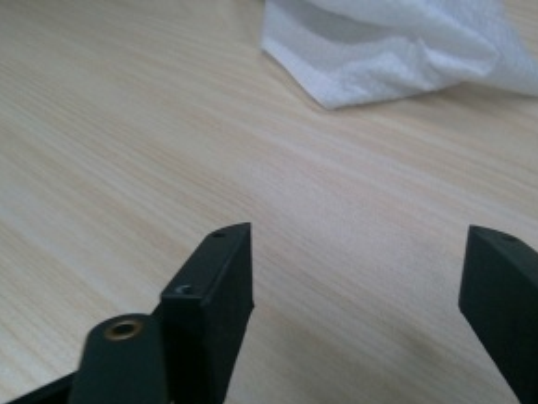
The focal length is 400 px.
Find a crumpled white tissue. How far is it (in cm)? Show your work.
Pixel: (390, 45)
Edges: (269, 54), (529, 54)
Size in pixels = 529 - 269 = 260 px
Real size ≈ 10.8 cm
Depth = focal length × real size / size in pixels = 400 × 10.8 / 260 = 16.6 cm
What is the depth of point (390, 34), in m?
0.164
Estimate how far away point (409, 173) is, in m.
0.150
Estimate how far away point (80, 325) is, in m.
0.124
